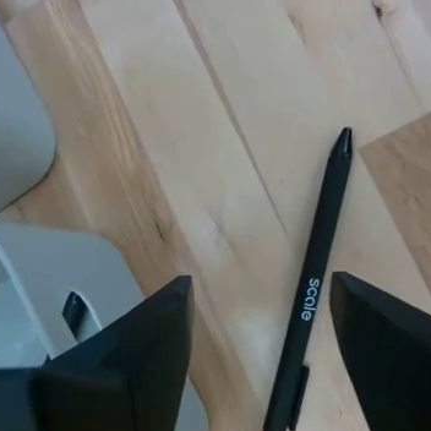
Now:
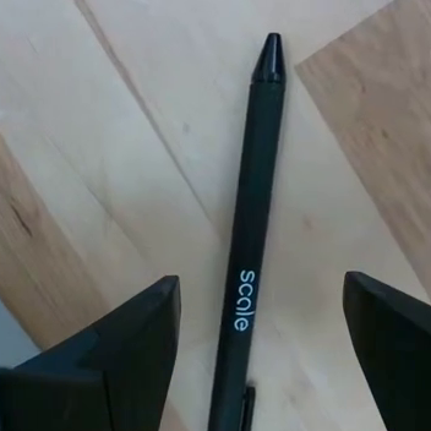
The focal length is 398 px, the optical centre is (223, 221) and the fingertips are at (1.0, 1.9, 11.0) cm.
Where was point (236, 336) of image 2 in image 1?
[301, 324]
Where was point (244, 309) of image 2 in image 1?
[309, 305]
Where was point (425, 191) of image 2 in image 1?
out of view
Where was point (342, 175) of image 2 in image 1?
[385, 223]
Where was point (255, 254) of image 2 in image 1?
[320, 267]
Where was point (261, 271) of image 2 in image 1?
[324, 279]
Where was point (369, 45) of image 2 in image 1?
[409, 140]
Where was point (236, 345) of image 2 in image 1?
[300, 332]
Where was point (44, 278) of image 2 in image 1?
[168, 272]
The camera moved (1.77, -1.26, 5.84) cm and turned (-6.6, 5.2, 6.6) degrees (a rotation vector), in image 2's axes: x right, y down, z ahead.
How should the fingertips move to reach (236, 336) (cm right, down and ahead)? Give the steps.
Same point in image 1: (301, 324)
Lens distortion: small
Corrected for the turn = (301, 324) rotated by (6.6, -5.2, -6.6) degrees = (271, 268)
Parallax in y = 268 - 336 = -68 px
Pixels from centre = 268 - 221 = 47 px
Depth = (focal length * move down - pixels from centre * move ahead) / parallax = (398 * (-1.26) - 47 * 5.84) / (-68) = (-501.48 - 274.48) / (-68) = -775.96 / (-68) = 11.4 cm
Right of the camera = (x - centre x) * depth / focal length = (236 - 223) * 11.4 / 398 = 0.4 cm
Down from the camera = (y - centre y) * depth / focal length = (336 - 221) * 11.4 / 398 = 3.3 cm
From the fingertips = (right, down, depth) - fingertips = (0.4, 3.3, 11.4) - (1.0, 1.9, 11.0) = (-0.6, 1.4, 0.4) cm
Would closing now pinch that exact spot? maybe
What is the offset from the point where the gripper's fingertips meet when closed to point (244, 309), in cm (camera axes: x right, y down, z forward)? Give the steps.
Same point in image 1: (309, 305)
Lens distortion: small
Corrected for the turn = (309, 305) rotated by (6.6, -5.2, -6.6) degrees = (277, 249)
Parallax in y = 249 - 309 = -60 px
Pixels from centre = 249 - 221 = 28 px
Depth = (focal length * move down - pixels from centre * move ahead) / parallax = (398 * (-1.26) - 28 * 5.84) / (-60) = (-501.48 - 163.52) / (-60) = -665 / (-60) = 11.1 cm
Right of the camera = (x - centre x) * depth / focal length = (244 - 223) * 11.1 / 398 = 0.6 cm
Down from the camera = (y - centre y) * depth / focal length = (309 - 221) * 11.1 / 398 = 2.5 cm
From the fingertips = (right, down, depth) - fingertips = (0.6, 2.5, 11.1) - (1.0, 1.9, 11.0) = (-0.4, 0.6, 0.1) cm
Would closing now pinch that exact spot? yes
